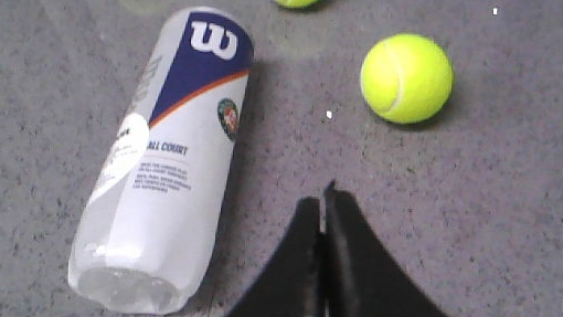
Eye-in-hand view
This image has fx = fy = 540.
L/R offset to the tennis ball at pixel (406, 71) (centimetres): right: 5.7
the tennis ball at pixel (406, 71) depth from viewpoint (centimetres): 37.2
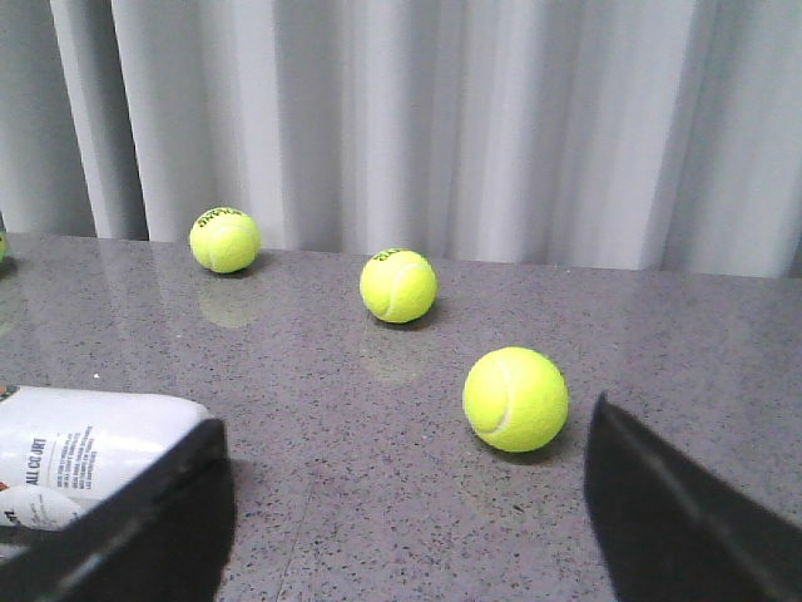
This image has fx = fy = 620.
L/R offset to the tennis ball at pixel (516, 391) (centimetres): right: 6.8
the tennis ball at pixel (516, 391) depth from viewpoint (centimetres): 37.5
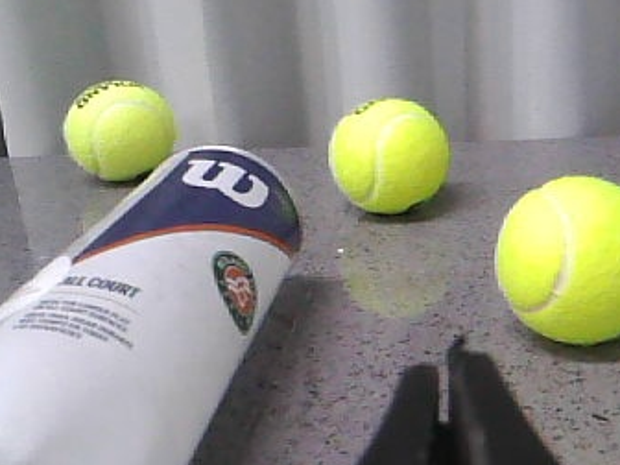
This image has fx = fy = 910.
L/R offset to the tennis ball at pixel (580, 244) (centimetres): right: 5.0
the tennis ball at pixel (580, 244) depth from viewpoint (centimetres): 33.4
